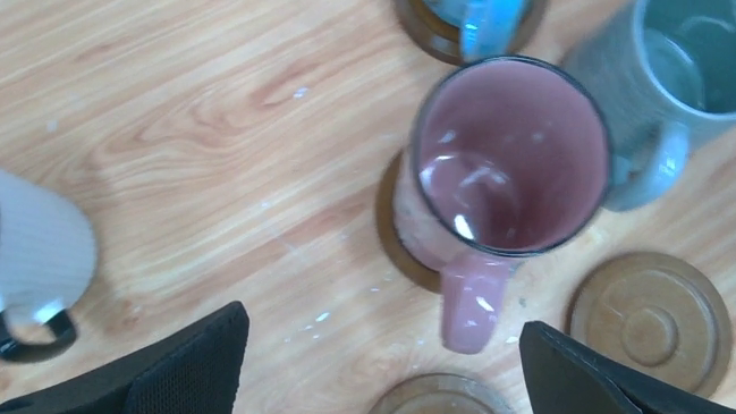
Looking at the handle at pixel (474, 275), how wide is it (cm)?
2.6cm
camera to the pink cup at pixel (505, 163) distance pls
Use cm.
30.0cm
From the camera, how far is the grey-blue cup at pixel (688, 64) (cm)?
31.2cm
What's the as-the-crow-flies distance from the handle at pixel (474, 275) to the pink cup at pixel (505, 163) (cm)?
11.8cm
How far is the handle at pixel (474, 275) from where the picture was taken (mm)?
210mm
